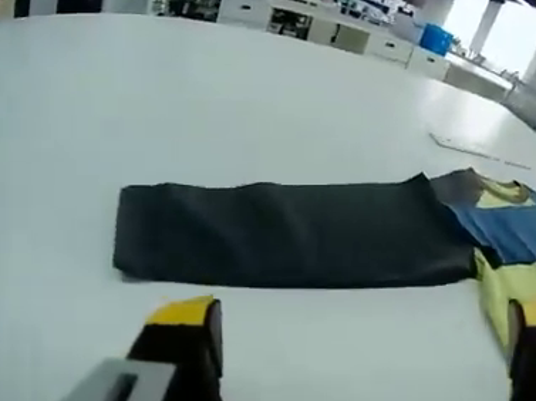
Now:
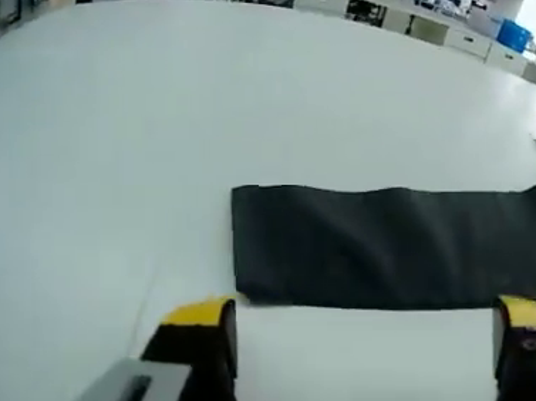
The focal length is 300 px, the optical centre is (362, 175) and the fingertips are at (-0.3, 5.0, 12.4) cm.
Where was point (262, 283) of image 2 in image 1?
[134, 268]
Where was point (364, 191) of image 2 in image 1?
[235, 187]
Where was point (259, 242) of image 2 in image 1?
[135, 234]
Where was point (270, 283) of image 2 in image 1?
[141, 268]
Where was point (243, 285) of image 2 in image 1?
[119, 270]
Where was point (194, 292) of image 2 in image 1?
[75, 282]
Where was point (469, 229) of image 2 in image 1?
[332, 217]
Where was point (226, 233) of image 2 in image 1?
[112, 228]
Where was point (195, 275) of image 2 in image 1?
[78, 267]
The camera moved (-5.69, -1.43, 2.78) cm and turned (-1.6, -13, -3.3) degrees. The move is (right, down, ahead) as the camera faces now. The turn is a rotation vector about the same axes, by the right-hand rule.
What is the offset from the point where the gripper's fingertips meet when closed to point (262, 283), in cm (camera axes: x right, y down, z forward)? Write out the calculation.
Same point in image 1: (134, 268)
Lens distortion: too large to triangulate
Depth ≈ 15.3 cm
Right of the camera ≈ -5.6 cm
Down from the camera ≈ 6.0 cm
Offset = (right, down, depth) − fingertips = (-5.6, 6.0, 15.3) − (-0.3, 5.0, 12.4) = (-5.3, 1.0, 2.9) cm
If I closed now, would that point be between the fingertips? no
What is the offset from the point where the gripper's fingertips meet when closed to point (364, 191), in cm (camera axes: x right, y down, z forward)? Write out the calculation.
Same point in image 1: (235, 187)
Lens distortion: too large to triangulate
Depth ≈ 24.1 cm
Right of the camera = (x − centre x) × depth ÷ focal length = (364 − 362) × 24.1 ÷ 300 = 0.2 cm
Down from the camera = (y − centre y) × depth ÷ focal length = (191 − 175) × 24.1 ÷ 300 = 1.3 cm
Offset = (right, down, depth) − fingertips = (0.2, 1.3, 24.1) − (-0.3, 5.0, 12.4) = (0.5, -3.7, 11.7) cm
If I closed now, would that point be between the fingertips? no
